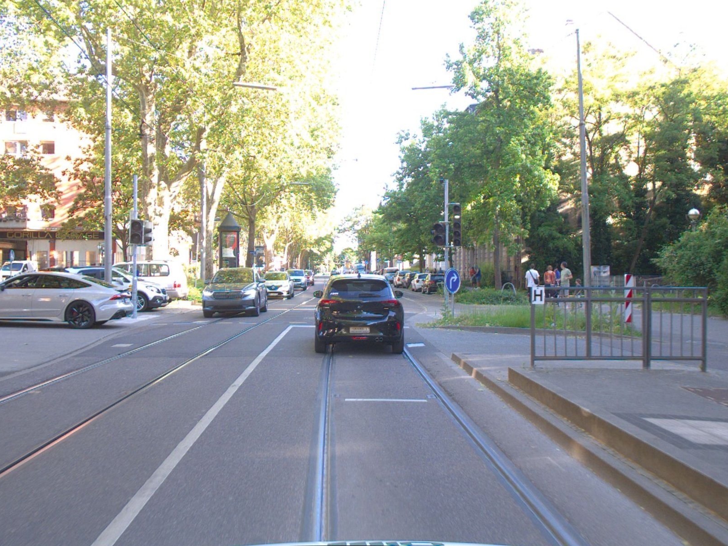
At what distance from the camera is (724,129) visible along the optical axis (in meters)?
45.3

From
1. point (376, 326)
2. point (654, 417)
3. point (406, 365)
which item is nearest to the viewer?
point (654, 417)

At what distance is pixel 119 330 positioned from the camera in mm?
19498

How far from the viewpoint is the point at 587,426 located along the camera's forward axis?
6618mm

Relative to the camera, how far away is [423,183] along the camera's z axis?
4741 centimetres

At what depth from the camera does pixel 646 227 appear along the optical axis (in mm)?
45636

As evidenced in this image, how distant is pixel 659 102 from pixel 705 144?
29.1 ft

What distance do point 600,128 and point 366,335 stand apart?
35989mm

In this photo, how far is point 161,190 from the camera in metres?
34.4

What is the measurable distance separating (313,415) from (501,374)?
3097mm

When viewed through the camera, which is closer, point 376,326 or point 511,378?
point 511,378

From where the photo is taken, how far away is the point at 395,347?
13.5 meters

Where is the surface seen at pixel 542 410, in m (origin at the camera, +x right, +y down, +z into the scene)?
(1.78, 1.31, 7.39)

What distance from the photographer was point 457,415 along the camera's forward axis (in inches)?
315

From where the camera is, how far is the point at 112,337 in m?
17.4

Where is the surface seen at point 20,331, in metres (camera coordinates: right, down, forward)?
(-8.63, 1.40, 18.29)

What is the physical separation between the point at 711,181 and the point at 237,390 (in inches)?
1864

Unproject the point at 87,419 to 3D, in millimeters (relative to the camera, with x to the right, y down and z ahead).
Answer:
(-2920, 1477, 7702)

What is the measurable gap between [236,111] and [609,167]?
2715 centimetres

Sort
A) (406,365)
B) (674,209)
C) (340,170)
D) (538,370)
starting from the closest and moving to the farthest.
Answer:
1. (538,370)
2. (406,365)
3. (674,209)
4. (340,170)

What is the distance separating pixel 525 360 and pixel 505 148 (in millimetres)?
24971

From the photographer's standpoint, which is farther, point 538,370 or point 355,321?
point 355,321

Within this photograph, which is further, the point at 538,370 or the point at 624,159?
the point at 624,159
